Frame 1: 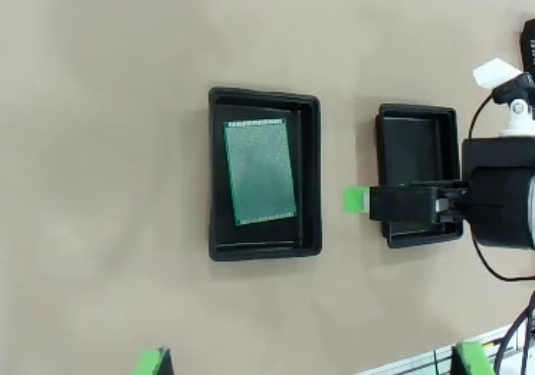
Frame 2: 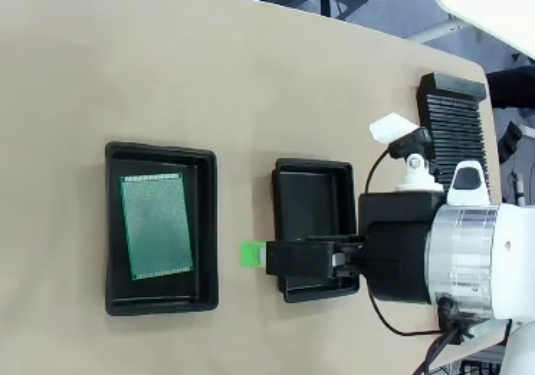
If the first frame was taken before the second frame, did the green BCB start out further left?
no
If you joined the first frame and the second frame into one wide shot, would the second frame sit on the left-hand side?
no
